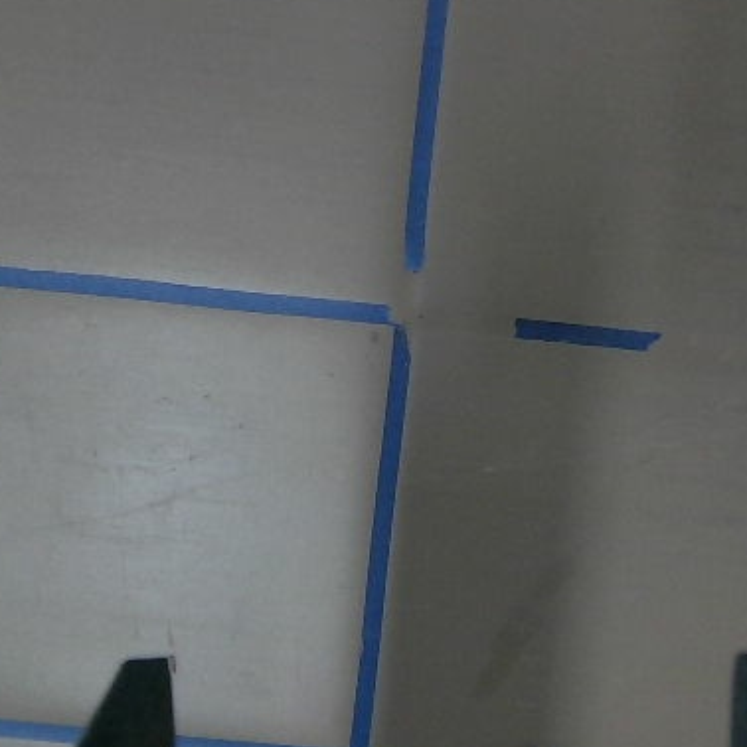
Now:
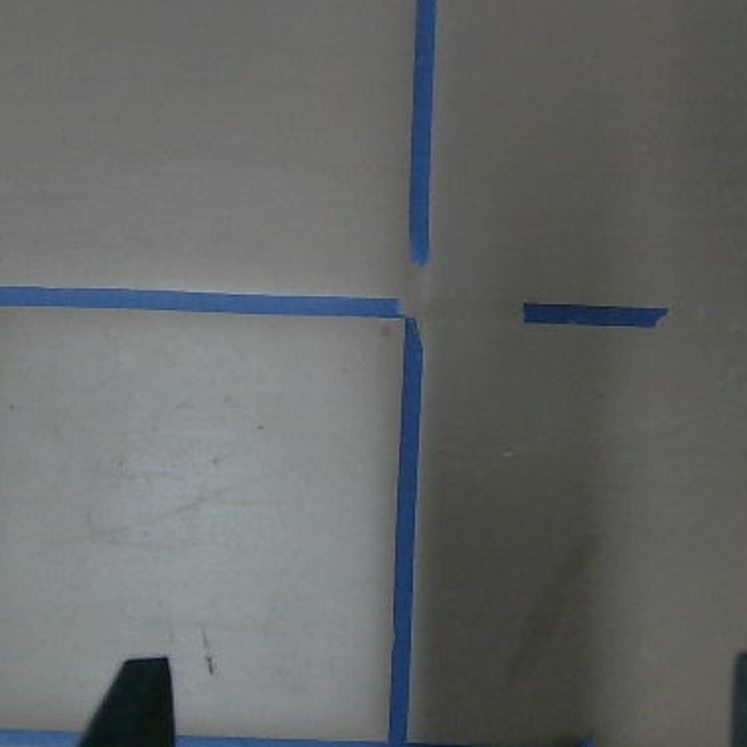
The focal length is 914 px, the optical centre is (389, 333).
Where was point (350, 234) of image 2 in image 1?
[344, 236]
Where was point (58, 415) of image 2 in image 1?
[32, 402]
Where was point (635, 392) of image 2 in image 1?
[622, 415]
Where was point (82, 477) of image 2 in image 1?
[53, 466]
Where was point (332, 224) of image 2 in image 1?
[327, 224]
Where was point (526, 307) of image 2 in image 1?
[518, 322]
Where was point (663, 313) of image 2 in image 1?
[655, 337]
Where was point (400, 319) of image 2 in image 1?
[389, 325]
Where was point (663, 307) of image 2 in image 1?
[656, 331]
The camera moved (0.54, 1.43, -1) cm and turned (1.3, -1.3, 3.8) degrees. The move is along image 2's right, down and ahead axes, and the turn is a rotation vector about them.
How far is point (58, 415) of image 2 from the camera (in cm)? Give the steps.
Match in image 1: (32, 402)
Lens distortion: small
Corrected for the turn = (32, 402) rotated by (-1.3, 1.3, -3.8) degrees = (61, 445)
Disparity in y = 445 - 415 = 30 px
Pixels from centre = 445 - 333 = 112 px
Depth = (focal length · move down - pixels from centre · move ahead) / disparity = (914 · 1.43 - 112 · (-1)) / 30 = (1307.02 - (-112)) / 30 = 1419.02 / 30 = 47.3 cm
